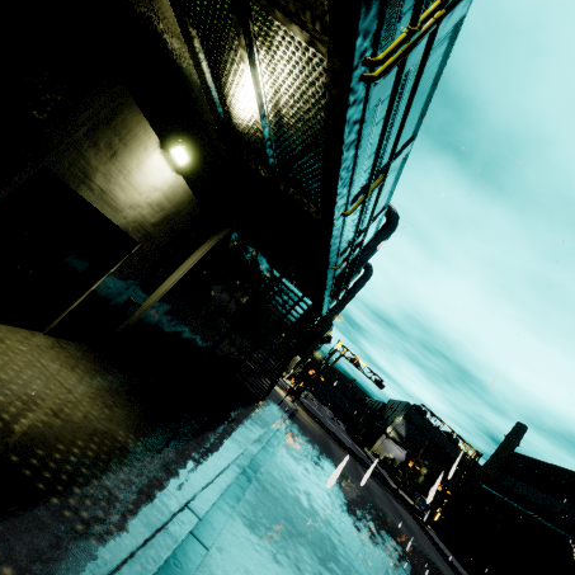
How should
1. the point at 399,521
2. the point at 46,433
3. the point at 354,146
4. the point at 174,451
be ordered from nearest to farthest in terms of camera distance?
the point at 354,146 → the point at 46,433 → the point at 174,451 → the point at 399,521

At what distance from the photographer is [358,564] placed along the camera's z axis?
11.5 m

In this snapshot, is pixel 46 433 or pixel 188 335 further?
pixel 188 335

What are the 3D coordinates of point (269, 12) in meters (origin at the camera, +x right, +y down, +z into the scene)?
(-0.14, -2.51, 3.77)

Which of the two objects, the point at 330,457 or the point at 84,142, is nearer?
the point at 84,142

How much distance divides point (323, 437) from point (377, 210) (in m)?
22.2

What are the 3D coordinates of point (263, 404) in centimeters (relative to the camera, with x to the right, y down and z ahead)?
(-122, 662, 2333)

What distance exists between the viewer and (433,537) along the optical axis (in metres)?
32.4

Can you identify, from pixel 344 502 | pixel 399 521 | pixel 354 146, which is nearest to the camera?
pixel 354 146

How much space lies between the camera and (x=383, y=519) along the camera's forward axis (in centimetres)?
2247

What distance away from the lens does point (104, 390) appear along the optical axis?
803cm

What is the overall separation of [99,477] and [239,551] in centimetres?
308

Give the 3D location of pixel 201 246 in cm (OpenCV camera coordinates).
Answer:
(-209, -103, 1056)

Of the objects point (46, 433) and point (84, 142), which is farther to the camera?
point (84, 142)

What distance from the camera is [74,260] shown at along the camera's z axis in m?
7.66

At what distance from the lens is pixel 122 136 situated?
245 inches

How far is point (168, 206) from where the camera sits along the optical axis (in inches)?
327

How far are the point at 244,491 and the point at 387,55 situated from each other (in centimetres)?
925

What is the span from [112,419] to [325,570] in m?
6.07

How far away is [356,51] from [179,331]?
11.8m

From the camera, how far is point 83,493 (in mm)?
4937

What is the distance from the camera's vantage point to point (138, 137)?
6477mm

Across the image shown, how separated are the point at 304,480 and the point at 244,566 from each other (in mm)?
9485
